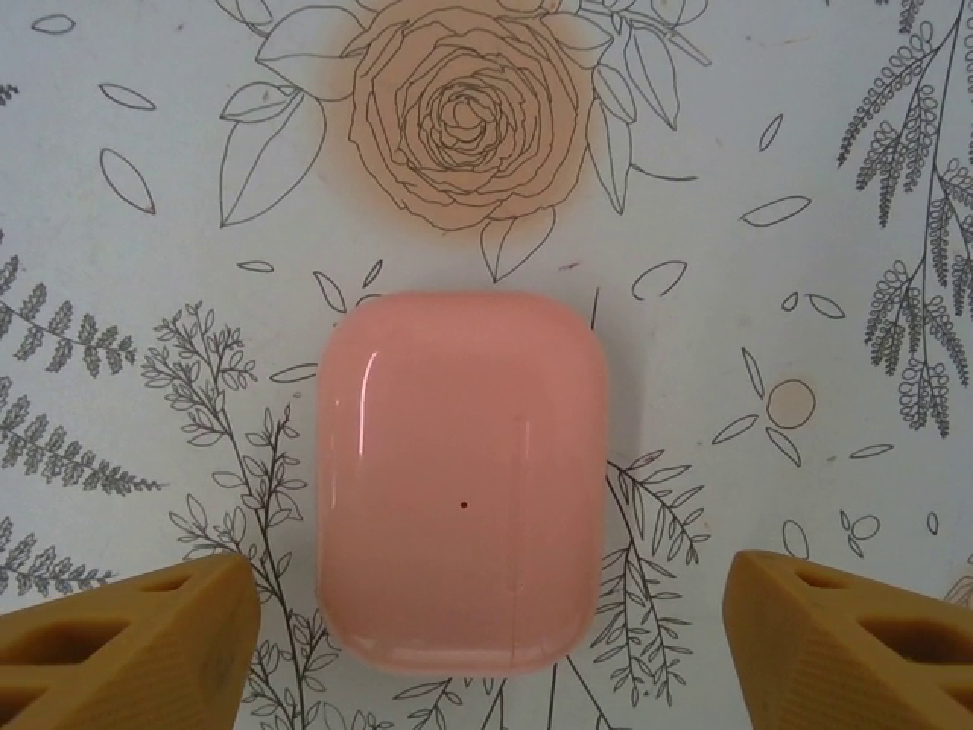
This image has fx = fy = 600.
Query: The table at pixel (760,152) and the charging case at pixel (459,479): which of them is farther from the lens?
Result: table
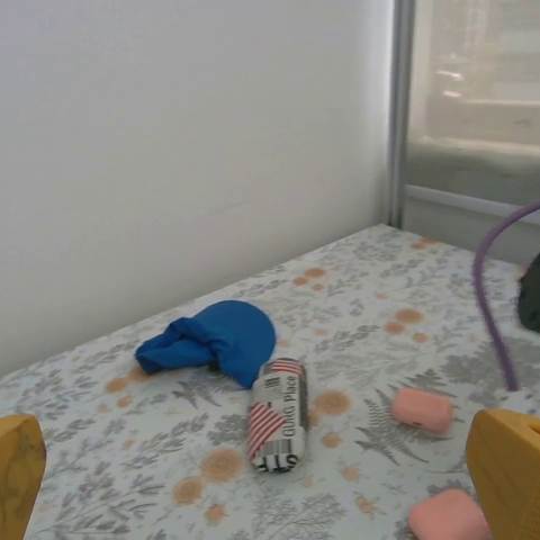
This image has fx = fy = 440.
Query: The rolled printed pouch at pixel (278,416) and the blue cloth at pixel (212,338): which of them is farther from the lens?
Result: blue cloth
